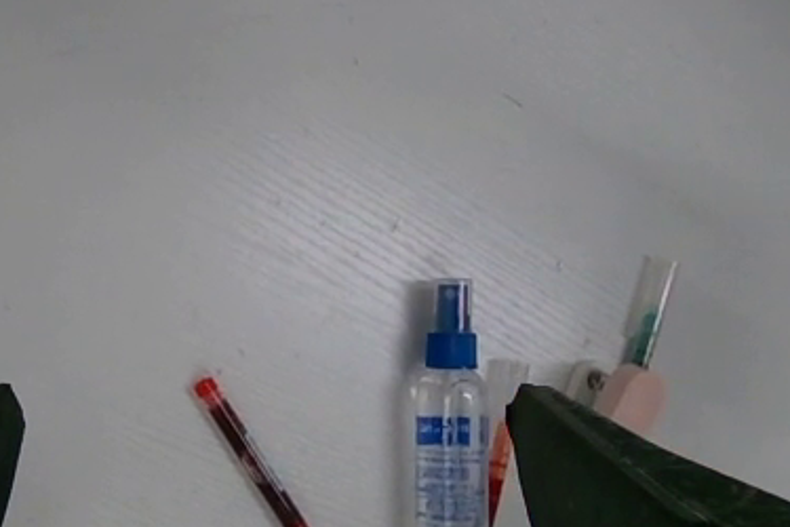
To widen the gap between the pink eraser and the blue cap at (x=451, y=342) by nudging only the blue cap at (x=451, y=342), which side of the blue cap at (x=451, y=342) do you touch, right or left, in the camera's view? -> right
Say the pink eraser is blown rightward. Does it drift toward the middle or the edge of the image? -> the edge
